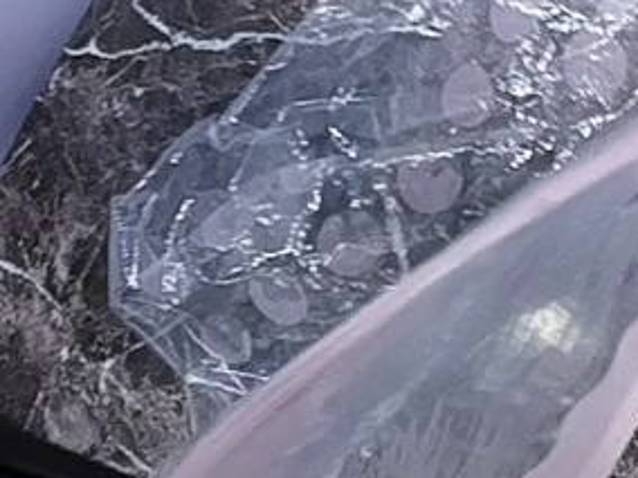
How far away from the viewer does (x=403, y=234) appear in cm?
30.8

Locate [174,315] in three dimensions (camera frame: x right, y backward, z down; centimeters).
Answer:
(-7.1, -37.2, 3.7)

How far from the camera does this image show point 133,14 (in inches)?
19.53

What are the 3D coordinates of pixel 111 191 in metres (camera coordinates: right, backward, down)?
(-0.121, -0.439, -0.028)

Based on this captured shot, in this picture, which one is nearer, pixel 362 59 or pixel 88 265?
pixel 362 59

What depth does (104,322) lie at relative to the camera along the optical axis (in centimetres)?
40.6

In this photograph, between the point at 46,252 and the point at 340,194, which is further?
the point at 46,252

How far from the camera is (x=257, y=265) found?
1.149ft

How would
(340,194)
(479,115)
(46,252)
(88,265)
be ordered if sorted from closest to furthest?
1. (479,115)
2. (340,194)
3. (88,265)
4. (46,252)

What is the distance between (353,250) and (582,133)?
0.346 ft

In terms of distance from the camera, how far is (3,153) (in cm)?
58.2

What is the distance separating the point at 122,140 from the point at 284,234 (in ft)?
0.517

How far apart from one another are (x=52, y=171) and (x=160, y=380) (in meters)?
0.195

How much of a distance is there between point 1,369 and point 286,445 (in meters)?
0.418

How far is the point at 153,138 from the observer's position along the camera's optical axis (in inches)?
16.95

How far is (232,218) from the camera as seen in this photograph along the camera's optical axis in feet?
1.209

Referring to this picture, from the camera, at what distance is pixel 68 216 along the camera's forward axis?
18.08 inches

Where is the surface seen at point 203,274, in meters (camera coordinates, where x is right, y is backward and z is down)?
(-0.056, -0.370, 0.017)

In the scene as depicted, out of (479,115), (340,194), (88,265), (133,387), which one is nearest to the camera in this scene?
(479,115)

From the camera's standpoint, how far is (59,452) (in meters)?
0.113

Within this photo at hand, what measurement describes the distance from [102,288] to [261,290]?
119mm

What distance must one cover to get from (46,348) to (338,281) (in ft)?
0.684
